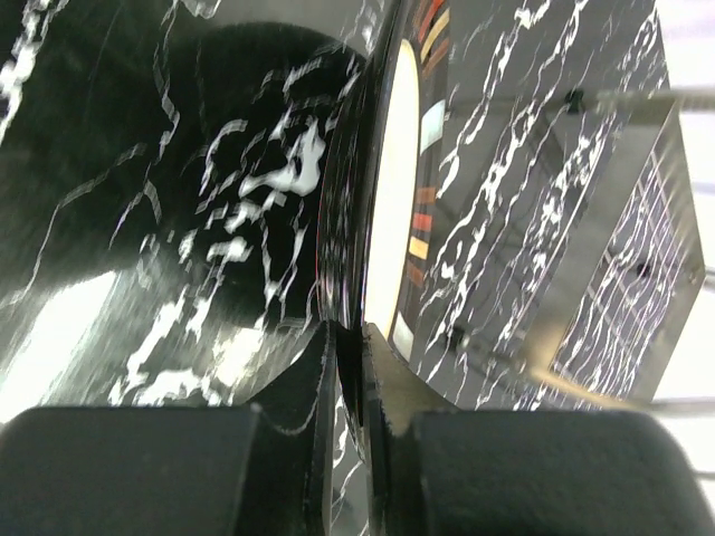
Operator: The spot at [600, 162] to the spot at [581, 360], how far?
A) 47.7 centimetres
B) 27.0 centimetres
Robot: B
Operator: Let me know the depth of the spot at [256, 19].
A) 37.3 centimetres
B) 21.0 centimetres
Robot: B
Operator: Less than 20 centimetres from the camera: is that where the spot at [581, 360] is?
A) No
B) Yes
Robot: A
